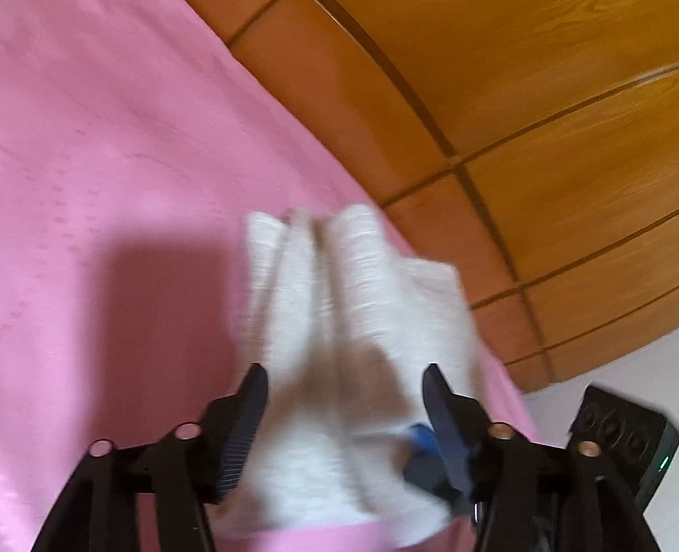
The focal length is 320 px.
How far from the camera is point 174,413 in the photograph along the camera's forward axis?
0.130 metres

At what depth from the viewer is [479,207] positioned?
546mm

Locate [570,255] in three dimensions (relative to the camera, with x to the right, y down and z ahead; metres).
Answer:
(0.532, -0.055, 0.595)

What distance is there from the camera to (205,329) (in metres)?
0.168

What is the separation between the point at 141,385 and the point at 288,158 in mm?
284

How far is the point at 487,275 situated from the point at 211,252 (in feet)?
2.084

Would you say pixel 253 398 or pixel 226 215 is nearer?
pixel 253 398

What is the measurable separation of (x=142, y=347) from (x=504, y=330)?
0.901 m

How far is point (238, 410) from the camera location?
83 mm

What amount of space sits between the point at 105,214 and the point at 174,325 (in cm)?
7.5

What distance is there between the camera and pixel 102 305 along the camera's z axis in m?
0.123

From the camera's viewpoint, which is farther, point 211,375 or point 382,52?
point 382,52

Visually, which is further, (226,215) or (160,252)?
(226,215)

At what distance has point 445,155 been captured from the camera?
1.578 feet

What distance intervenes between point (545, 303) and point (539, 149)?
0.457m

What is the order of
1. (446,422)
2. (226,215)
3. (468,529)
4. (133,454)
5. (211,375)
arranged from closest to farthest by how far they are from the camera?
(133,454) < (446,422) < (211,375) < (226,215) < (468,529)

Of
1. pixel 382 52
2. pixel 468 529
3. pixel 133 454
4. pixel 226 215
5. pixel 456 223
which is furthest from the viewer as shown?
pixel 456 223

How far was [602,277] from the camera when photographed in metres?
0.619

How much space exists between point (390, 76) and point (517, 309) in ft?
2.141

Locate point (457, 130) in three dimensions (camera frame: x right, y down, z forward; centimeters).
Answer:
(18.5, -23.4, 44.6)

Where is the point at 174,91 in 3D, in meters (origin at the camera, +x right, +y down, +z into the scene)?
(-0.149, -0.169, 0.224)

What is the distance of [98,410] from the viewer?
0.330 ft

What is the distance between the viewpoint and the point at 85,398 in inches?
3.86
